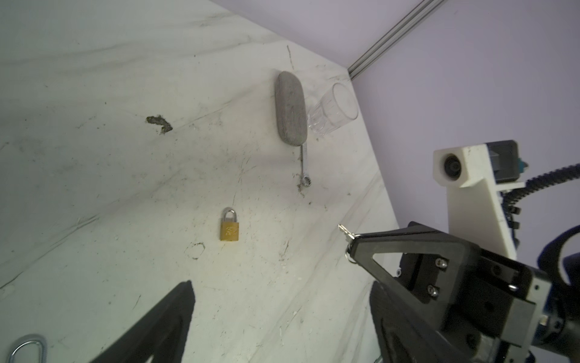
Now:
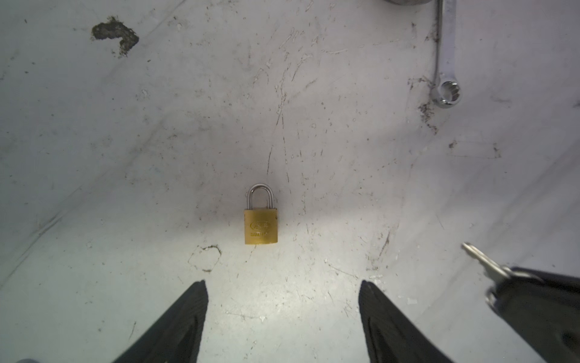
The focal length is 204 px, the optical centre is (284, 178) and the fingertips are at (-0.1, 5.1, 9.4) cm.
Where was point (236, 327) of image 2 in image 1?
[209, 296]
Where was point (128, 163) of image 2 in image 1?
[155, 189]
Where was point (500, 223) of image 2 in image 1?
[330, 240]
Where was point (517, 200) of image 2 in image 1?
[335, 230]
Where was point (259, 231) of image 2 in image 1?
[230, 233]
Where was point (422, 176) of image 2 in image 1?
[300, 215]
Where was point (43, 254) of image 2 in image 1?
[76, 243]
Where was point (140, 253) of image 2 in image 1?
[152, 245]
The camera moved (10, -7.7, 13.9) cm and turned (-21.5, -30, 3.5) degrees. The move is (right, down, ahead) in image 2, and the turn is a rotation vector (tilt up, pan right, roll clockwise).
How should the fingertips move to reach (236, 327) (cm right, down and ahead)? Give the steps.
Match in image 1: (209, 296)
Lens distortion: small
Corrected for the turn = (209, 296) rotated by (21.5, 30, -3.5) degrees = (327, 206)
Parallax in y = 206 - 327 = -121 px
Pixels from centre = 206 - 178 = 28 px
Depth = (focal length * move down - pixels from centre * move ahead) / parallax = (204 * (-7.7) - 28 * 13.9) / (-121) = (-1570.8 - 389.2) / (-121) = -1960 / (-121) = 16.2 cm
Right of the camera ≈ -3.8 cm
Down from the camera ≈ 11.0 cm
From the fingertips = (right, down, depth) - fingertips = (-3.8, 11.0, 16.2) - (-0.1, 5.1, 9.4) = (-3.7, 5.9, 6.8) cm
Between the fingers? no
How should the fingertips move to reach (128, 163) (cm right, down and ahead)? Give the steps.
Match in image 1: (155, 189)
Lens distortion: small
Corrected for the turn = (155, 189) rotated by (21.5, 30, -3.5) degrees = (273, 117)
Parallax in x = 273 - 128 = 145 px
Pixels from centre = 273 - 284 = -11 px
Depth = (focal length * move right - pixels from centre * move ahead) / parallax = (204 * 10 - (-11) * 13.9) / 145 = (2040 - (-152.9)) / 145 = 2192.9 / 145 = 15.1 cm
Right of the camera = (x - centre x) * depth / focal length = (128 - 284) * 15.1 / 204 = -11.5 cm
Down from the camera = (y - centre y) * depth / focal length = (163 - 178) * 15.1 / 204 = -1.1 cm
From the fingertips = (right, down, depth) - fingertips = (-11.5, -1.1, 15.1) - (-0.1, 5.1, 9.4) = (-11.4, -6.2, 5.7) cm
Between the fingers? no
